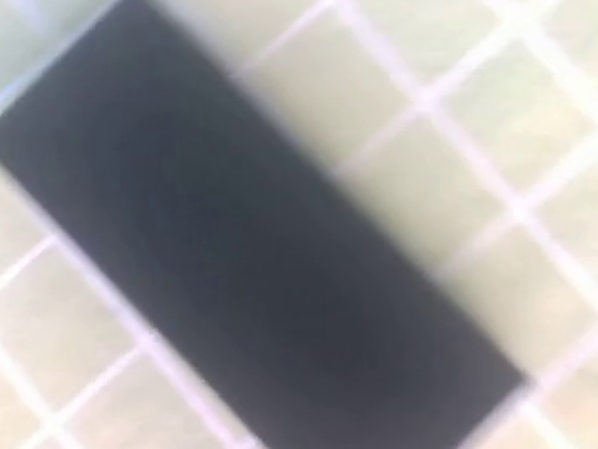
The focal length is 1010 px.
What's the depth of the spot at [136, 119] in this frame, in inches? 12.6 inches
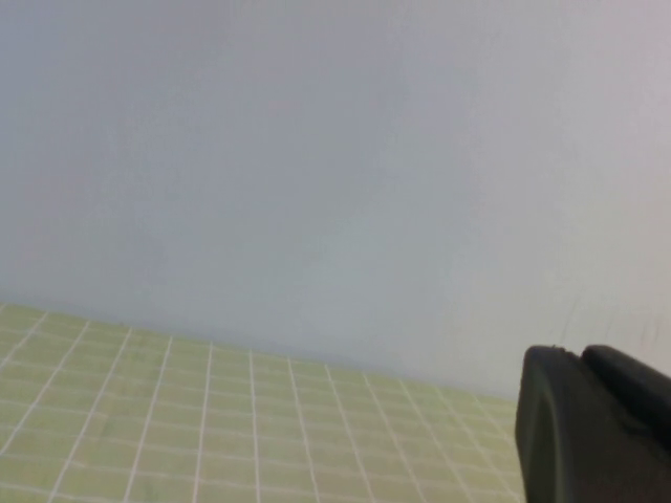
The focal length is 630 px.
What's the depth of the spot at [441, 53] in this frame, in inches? 28.3 inches
